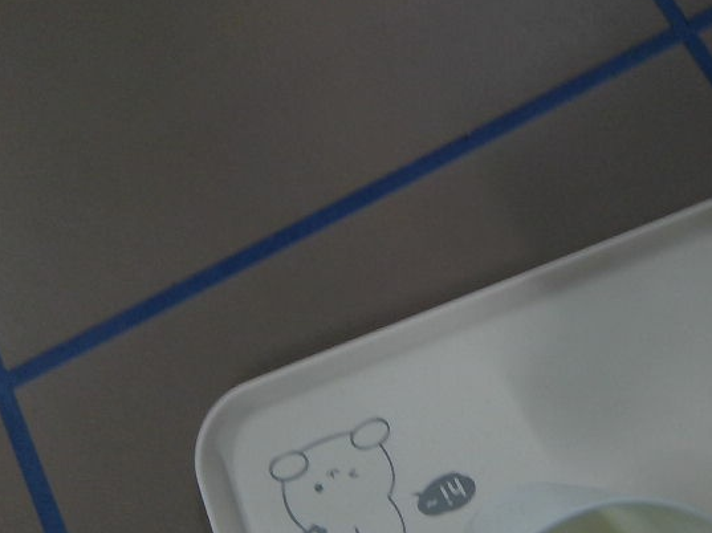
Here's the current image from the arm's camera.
The dark oval speech bubble vs the line-drawn rabbit: which one is larger in actual size? The line-drawn rabbit
Which way, up or down in the image, would the line-drawn rabbit have to slide to end up at the cream rectangular plastic tray near x=631, y=355? Up
Looking at this image, is the cream rectangular plastic tray near x=631, y=355 placed to the right or the left of the line-drawn rabbit? Right
To bring the line-drawn rabbit to the dark oval speech bubble, is the motion to the right or to the left in the image? Right
in the photo, does the dark oval speech bubble have to go down or up to get to the cream rectangular plastic tray near x=631, y=355? Up
